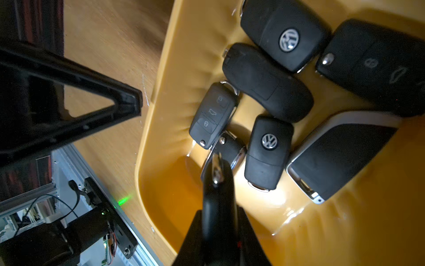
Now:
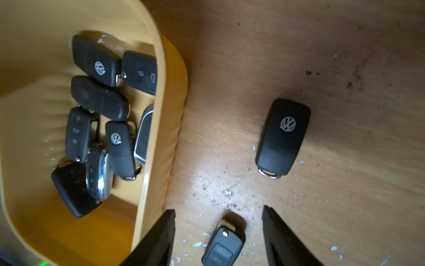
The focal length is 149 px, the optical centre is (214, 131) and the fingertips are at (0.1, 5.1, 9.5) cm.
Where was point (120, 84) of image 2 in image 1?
[305, 70]
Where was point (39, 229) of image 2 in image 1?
[157, 202]
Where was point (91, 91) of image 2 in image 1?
[261, 70]
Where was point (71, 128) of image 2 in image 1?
[207, 108]
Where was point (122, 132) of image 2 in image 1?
[281, 136]
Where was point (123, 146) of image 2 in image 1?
[275, 153]
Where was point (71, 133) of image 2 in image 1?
[206, 113]
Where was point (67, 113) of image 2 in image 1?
[205, 88]
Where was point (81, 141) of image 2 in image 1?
[214, 126]
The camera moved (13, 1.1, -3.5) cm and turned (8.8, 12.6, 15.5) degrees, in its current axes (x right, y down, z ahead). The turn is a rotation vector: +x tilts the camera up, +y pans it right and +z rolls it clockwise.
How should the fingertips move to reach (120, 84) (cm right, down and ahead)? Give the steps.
In image 1: (305, 70)
Lens distortion: small
With the camera's turn undone = (305, 70) rotated by (-8.8, -12.6, -15.5) degrees = (248, 84)
Shift in x = 248 − 120 = 128 px
Pixels from centre = 248 − 214 = 34 px
Depth = (focal length × move right − pixels from centre × move ahead) / shift = (149 × 13 − 34 × (-3.5)) / 128 = (1937 − (-119)) / 128 = 2056 / 128 = 16.1 cm
Right of the camera ≈ -10.3 cm
Down from the camera ≈ -4.8 cm
From the fingertips = (right, down, depth) − fingertips = (-10.3, -4.8, 16.1) − (0.1, 5.1, 9.5) = (-10.4, -9.9, 6.6) cm
Is that point where the fingertips would close? no
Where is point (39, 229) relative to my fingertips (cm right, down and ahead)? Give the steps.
In image 1: (157, 202)
Lens distortion: small
With the camera's turn undone = (157, 202) rotated by (-8.8, -12.6, -15.5) degrees = (137, 264)
Shift in x = 137 − 39 = 98 px
Pixels from centre = 137 − 214 = -77 px
Depth = (focal length × move right − pixels from centre × move ahead) / shift = (149 × 13 − (-77) × (-3.5)) / 98 = (1937 − 269.5) / 98 = 1667.5 / 98 = 17.0 cm
Right of the camera ≈ -20.1 cm
Down from the camera ≈ 10.4 cm
From the fingertips = (right, down, depth) − fingertips = (-20.1, 10.4, 17.0) − (0.1, 5.1, 9.5) = (-20.2, 5.3, 7.5) cm
Is that point where the fingertips would close? no
